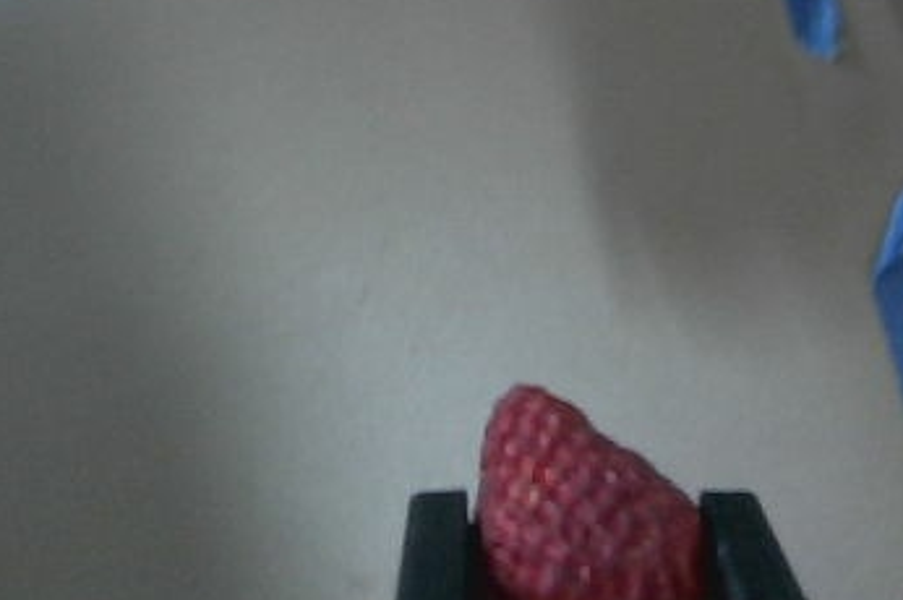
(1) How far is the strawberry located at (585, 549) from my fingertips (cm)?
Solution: 2.2
